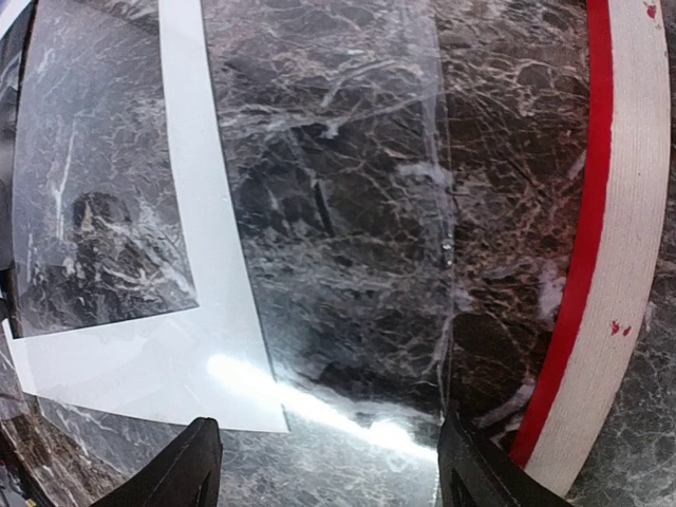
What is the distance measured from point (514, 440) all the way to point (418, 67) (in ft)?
0.37

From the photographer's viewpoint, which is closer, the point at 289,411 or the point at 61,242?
the point at 289,411

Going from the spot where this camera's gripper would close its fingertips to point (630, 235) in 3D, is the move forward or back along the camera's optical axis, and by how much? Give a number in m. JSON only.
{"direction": "back", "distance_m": 0.021}

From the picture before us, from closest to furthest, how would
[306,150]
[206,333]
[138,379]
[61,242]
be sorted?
[306,150]
[206,333]
[138,379]
[61,242]

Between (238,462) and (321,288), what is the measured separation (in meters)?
0.09

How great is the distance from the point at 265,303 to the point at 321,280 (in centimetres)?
2.2

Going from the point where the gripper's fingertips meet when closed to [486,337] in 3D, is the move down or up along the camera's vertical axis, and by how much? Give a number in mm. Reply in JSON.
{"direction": "up", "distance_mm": 29}

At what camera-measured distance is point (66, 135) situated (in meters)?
0.17

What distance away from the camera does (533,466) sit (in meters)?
0.09

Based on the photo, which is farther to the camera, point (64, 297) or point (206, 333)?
point (64, 297)

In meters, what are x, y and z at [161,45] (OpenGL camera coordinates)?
(-0.074, 0.092, -0.130)

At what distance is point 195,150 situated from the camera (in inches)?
4.87

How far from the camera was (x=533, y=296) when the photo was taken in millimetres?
84

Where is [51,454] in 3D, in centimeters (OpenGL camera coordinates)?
(-25.8, -18.7, -23.2)

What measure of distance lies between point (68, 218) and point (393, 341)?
183mm

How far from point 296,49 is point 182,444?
0.12 m

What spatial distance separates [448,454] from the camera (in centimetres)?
8.8

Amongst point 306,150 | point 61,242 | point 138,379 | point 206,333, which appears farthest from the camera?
point 61,242

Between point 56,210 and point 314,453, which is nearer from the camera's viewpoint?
point 314,453

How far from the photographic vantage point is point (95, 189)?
0.15 metres

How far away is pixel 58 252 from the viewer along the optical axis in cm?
17.5

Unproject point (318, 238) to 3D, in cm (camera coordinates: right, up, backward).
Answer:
(-0.3, 0.5, -10.7)

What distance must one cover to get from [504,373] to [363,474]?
59 mm

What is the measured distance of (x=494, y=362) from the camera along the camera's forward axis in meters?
0.09

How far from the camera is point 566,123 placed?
77 millimetres

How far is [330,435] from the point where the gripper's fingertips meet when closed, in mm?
20

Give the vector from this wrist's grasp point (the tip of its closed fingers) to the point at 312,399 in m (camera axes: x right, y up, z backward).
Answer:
(-0.006, 0.004, -0.019)
